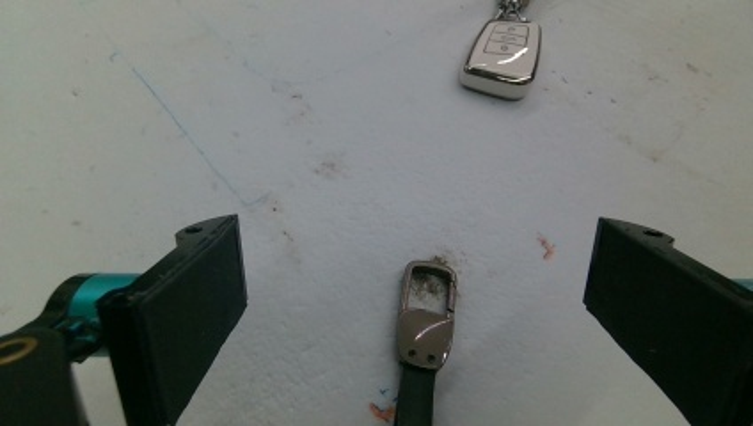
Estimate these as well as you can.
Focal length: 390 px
Estimate the small silver metal clasp near <425, 325>'s real width, not how big it looks in the image. Answer in a sentence. Answer: The true width of the small silver metal clasp near <425, 325> is 20 mm.
Find the depth of the car key near <498, 73>. Answer in a sentence. Answer: From where the picture was taken, the car key near <498, 73> is about 214 mm away.
From this vantage point, how far off is the small silver metal clasp near <425, 325>? Answer in a sentence. Answer: Seen from the camera, the small silver metal clasp near <425, 325> lies at a depth of 140 mm.
